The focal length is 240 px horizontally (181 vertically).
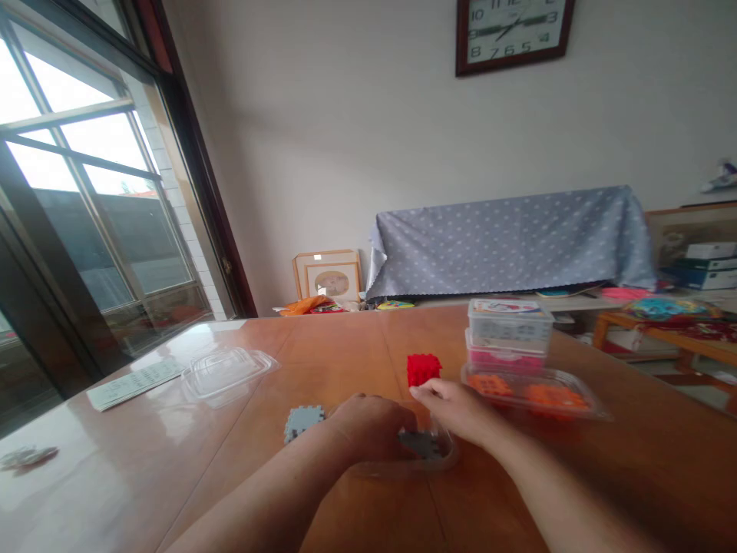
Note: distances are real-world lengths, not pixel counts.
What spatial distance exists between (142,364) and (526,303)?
108.5 cm

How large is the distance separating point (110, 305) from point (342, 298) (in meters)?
2.11

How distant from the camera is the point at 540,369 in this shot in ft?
1.55

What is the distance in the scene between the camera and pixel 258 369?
481mm

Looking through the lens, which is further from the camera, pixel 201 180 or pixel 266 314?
pixel 266 314

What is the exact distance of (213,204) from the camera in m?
1.34

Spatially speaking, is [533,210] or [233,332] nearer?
[233,332]

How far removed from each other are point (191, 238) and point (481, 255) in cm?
181.6

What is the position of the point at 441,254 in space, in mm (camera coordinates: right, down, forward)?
(418, -173, 1542)

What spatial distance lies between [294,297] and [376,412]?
170.0 cm

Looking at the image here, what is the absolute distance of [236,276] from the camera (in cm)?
155.7

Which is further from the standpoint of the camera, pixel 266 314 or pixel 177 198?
pixel 266 314

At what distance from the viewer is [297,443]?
0.24 m

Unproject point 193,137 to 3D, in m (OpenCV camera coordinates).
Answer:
(-0.931, -0.981, 1.218)

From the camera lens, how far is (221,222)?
138.8cm

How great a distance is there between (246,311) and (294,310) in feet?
1.28

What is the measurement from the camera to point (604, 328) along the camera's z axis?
1.49 meters

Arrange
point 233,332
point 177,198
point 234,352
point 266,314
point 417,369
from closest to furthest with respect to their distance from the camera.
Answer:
point 417,369 → point 234,352 → point 233,332 → point 177,198 → point 266,314

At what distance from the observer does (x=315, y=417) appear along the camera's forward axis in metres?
0.34

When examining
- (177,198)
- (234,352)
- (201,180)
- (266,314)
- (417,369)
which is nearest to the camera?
(417,369)

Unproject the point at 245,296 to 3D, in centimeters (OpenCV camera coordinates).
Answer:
(-87.2, 18.7, 160.4)

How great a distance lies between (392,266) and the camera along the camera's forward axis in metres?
1.53

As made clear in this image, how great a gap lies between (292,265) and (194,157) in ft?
3.29
